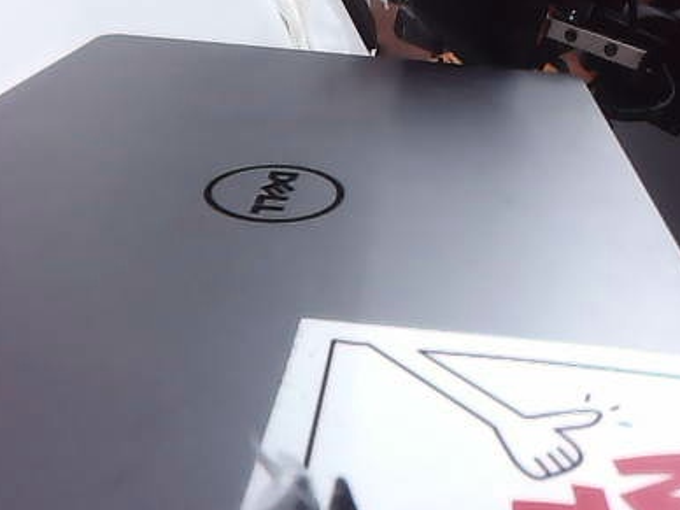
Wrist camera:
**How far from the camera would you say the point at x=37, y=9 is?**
~0.361 m

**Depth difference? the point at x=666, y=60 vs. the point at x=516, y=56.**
~0.068 m

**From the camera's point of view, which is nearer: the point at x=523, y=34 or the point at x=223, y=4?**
the point at x=523, y=34

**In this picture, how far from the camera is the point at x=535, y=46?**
~0.372 m

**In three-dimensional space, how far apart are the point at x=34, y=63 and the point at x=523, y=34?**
~0.220 m

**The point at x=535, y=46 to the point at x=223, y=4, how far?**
~0.300 m

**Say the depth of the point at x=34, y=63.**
~0.345 m

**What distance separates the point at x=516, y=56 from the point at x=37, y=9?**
~0.221 m

